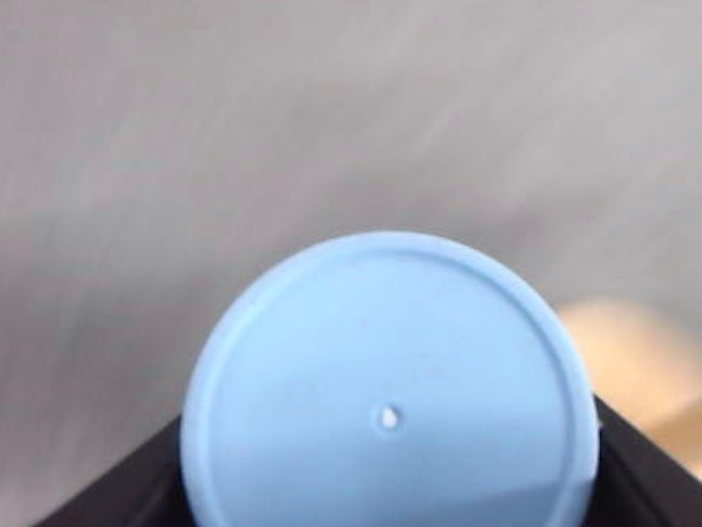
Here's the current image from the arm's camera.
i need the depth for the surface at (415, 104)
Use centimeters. about 41.7 cm
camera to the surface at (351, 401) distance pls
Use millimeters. about 102 mm
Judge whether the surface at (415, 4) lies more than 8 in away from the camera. yes
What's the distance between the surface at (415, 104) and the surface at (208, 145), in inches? about 4.8 in
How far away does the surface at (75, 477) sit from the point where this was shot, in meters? about 0.290 m
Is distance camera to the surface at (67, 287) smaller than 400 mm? yes
